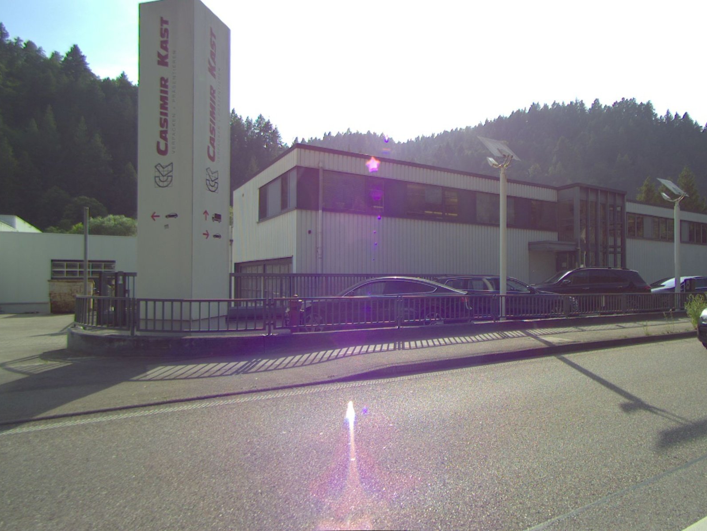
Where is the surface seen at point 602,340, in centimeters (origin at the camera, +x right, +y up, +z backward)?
(510, -147, -870)

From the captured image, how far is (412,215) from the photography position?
19.3 m

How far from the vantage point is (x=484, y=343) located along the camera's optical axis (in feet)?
25.1

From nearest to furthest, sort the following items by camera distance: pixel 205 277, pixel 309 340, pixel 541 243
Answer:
pixel 309 340, pixel 205 277, pixel 541 243

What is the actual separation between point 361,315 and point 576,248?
1737 centimetres

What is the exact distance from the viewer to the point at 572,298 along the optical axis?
1164 centimetres

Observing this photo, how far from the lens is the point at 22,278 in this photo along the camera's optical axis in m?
39.0

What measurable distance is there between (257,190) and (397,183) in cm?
678

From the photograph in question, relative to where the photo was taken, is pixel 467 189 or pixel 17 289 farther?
pixel 17 289

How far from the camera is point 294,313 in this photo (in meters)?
8.34

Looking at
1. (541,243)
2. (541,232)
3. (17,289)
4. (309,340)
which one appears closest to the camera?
(309,340)

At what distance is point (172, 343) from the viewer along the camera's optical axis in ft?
23.1

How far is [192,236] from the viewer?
800cm

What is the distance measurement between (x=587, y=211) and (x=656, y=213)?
22.2 ft

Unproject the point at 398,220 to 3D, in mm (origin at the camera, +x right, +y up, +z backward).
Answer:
(1971, 1893, -18951)

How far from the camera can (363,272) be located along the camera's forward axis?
17638mm

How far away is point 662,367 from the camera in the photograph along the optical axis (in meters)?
6.49

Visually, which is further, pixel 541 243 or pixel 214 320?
pixel 541 243

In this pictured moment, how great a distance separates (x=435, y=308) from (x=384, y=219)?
9.08 m

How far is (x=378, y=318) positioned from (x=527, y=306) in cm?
579

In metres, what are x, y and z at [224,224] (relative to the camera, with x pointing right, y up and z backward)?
(-2.61, 0.80, -8.96)

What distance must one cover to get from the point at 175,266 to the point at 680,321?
12.6 meters

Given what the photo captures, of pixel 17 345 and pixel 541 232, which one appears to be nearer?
pixel 17 345
